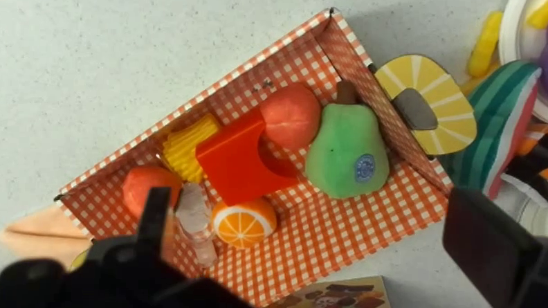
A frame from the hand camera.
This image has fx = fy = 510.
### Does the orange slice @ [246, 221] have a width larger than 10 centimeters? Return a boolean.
False

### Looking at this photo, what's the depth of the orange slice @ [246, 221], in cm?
45.6 centimeters.

